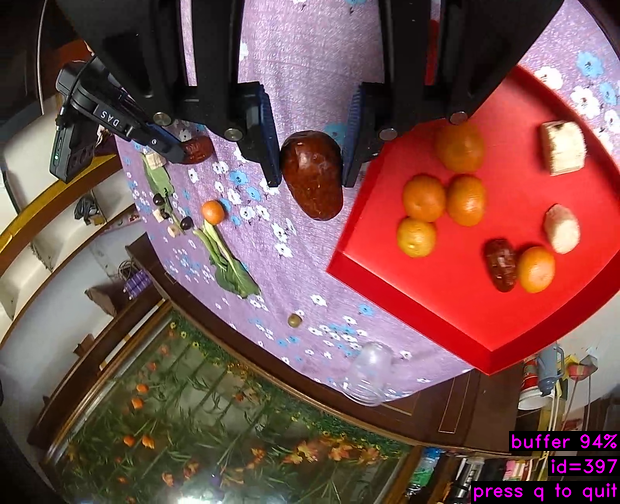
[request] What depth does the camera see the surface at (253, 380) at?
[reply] Roughly 1165 mm.
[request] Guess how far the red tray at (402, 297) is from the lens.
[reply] Roughly 235 mm.
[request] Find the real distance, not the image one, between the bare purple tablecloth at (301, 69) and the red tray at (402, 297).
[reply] Roughly 238 mm.
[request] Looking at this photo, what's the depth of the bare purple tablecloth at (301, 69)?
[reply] Roughly 156 mm.
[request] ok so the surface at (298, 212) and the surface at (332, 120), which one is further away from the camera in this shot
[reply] The surface at (298, 212).
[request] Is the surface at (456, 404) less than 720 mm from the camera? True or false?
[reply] False.
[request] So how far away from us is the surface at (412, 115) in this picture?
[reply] Roughly 66 mm.
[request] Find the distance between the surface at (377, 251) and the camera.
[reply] Roughly 230 mm.
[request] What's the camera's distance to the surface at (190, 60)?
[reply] Roughly 191 mm.
